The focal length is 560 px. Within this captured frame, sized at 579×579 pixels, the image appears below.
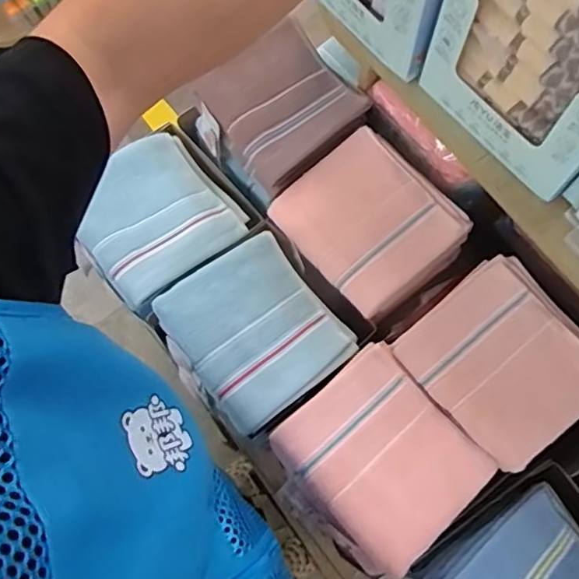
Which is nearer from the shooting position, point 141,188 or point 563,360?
point 563,360

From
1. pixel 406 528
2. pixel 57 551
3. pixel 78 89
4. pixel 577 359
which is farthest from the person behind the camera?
pixel 577 359

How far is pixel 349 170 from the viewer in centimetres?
69.5

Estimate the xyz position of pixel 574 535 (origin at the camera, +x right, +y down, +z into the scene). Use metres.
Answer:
(0.292, 0.251, 0.569)

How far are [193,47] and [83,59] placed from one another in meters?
0.062

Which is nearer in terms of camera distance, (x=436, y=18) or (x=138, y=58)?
(x=138, y=58)

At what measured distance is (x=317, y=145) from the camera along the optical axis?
69.0 cm

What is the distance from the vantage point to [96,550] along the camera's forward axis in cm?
28.1

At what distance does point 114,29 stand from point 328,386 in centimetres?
41.4

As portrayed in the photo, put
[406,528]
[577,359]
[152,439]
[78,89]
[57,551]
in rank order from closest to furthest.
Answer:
1. [57,551]
2. [78,89]
3. [152,439]
4. [406,528]
5. [577,359]

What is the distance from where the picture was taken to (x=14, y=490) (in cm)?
25.7

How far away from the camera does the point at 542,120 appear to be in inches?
21.23

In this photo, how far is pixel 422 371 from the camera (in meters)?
0.609

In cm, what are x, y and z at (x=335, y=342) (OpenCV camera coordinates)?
(5.3, 6.1, 63.8)

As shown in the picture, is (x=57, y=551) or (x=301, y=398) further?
(x=301, y=398)

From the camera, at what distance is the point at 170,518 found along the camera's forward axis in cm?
34.8

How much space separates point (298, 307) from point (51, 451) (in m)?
0.402

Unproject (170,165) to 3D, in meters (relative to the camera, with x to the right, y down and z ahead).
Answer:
(-0.158, -0.166, 0.746)

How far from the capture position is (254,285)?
65.2cm

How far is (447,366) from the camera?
60.3 cm

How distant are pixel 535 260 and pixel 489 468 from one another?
293 millimetres

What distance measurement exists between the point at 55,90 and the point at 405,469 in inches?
18.53

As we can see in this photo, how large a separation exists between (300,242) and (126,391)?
0.358m
